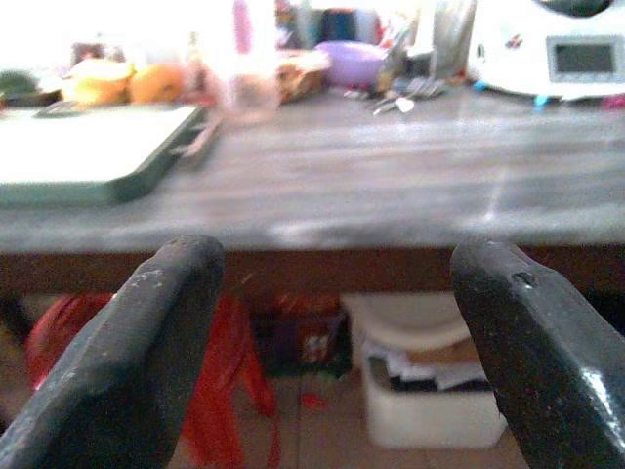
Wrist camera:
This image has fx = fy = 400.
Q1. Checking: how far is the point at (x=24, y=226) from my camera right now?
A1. Roughly 29.6 cm.

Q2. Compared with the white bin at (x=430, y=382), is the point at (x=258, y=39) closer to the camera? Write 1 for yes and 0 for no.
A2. 1

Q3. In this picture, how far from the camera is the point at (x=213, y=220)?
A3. That's 29.7 cm.

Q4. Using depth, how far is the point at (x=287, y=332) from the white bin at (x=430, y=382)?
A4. It's about 36.5 cm.

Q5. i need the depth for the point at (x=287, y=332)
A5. 97.6 cm from the camera.

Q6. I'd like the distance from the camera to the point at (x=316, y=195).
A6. Looks like 32.8 cm.

